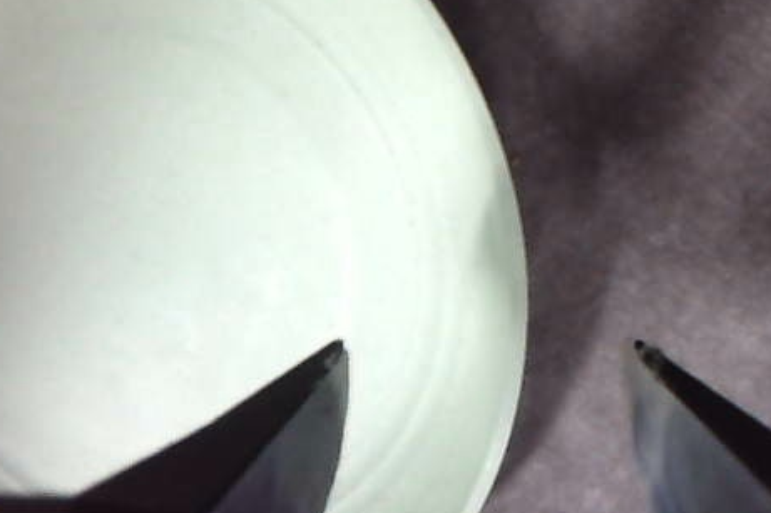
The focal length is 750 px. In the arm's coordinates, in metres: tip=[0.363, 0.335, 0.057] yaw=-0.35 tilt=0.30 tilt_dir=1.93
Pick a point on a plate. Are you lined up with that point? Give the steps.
Plate: at (229, 162)
Going straight down, the gripper lands at: (515, 329)
Error right in the picture ≈ -0.073 m
Error up in the picture ≈ 0.030 m
Picture right, in the arm's axes = (cos(yaw), sin(yaw)) = (cos(-0.35), sin(-0.35)) = (0.939, -0.343)
Picture up, in the arm's axes = (-sin(yaw), cos(yaw)) = (0.343, 0.939)
Move = error right × picture right + error up × picture up = -0.073 × (0.939, -0.343) + 0.030 × (0.343, 0.939) = (-0.058, 0.053) m
Goal = tip + move = (0.363, 0.335) + (-0.058, 0.053) = (0.305, 0.388) m
Distance to move = √((-0.058)² + 0.053²) = 0.079 m
Lined up (within 0.02 m)? 0.079 ≥ 0.02, so no
